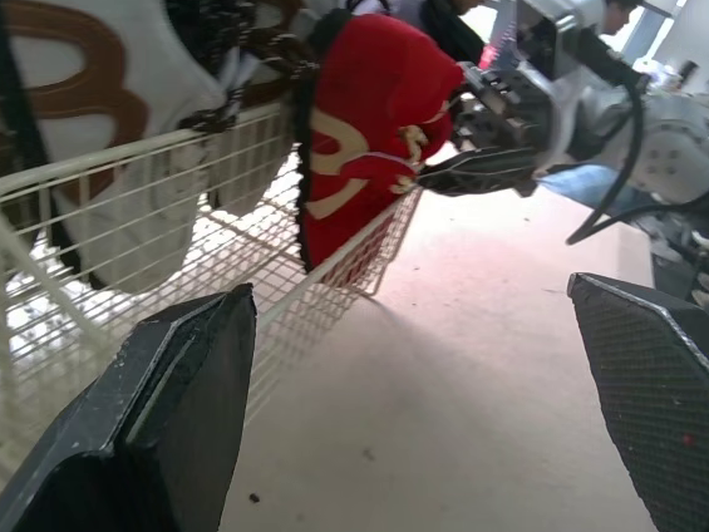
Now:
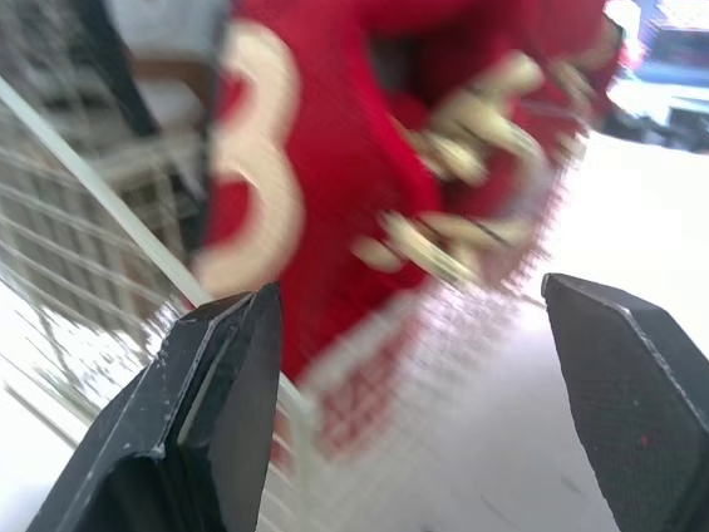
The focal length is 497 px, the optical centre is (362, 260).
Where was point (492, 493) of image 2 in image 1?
[308, 457]
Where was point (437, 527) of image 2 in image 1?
[262, 484]
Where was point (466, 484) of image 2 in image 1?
[289, 450]
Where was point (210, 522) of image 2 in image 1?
on the gripper
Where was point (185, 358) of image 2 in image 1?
on the gripper
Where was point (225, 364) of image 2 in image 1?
on the gripper
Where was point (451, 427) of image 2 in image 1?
[282, 402]
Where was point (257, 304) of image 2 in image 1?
on the gripper
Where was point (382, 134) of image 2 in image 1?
moved
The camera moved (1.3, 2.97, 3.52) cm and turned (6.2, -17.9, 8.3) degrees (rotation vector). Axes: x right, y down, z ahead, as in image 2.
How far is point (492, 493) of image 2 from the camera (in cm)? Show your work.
In image 1: (308, 457)
Lens distortion: small
Without the rotation = (308, 457) rotated by (-6.2, 17.9, -8.3) degrees = (502, 523)
Parallax in y = 523 - 493 = 30 px
Pixels from centre = 523 - 260 = 263 px
Depth = (focal length * move down - pixels from centre * move ahead) / parallax = (497 * 2.97 - 263 * 3.52) / 30 = (1476.09 - 925.76) / 30 = 550.33 / 30 = 18.3 cm
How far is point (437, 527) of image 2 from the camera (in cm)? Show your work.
In image 1: (262, 484)
Lens distortion: small
Without the rotation = (262, 484) rotated by (-6.2, 17.9, -8.3) degrees = (457, 553)
Parallax in y = 553 - 527 = 26 px
Pixels from centre = 553 - 260 = 293 px
Depth = (focal length * move down - pixels from centre * move ahead) / parallax = (497 * 2.97 - 293 * 3.52) / 26 = (1476.09 - 1031.36) / 26 = 444.73 / 26 = 17.1 cm
